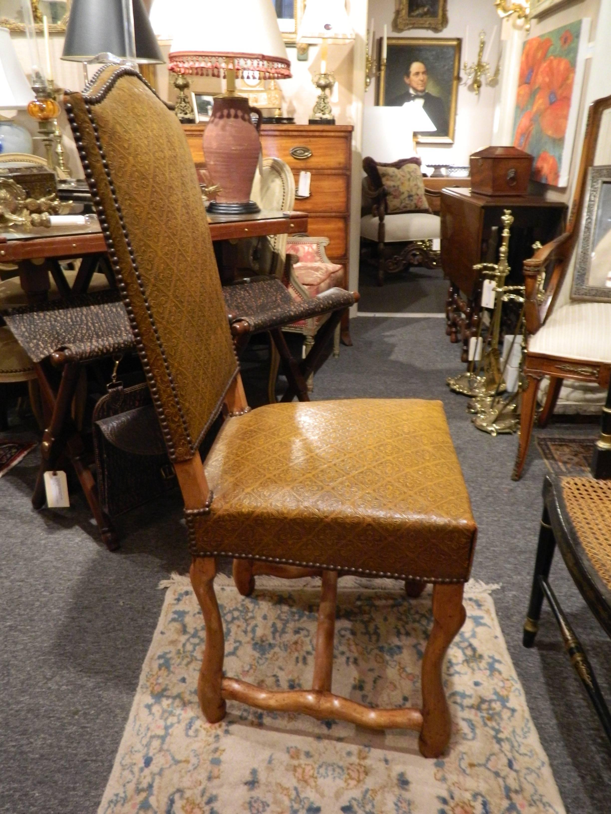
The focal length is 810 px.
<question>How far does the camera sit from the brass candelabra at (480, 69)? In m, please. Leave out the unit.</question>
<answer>4.87</answer>
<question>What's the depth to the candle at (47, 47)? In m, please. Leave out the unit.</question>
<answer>2.93</answer>
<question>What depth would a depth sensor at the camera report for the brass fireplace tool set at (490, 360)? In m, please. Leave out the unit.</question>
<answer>2.70</answer>
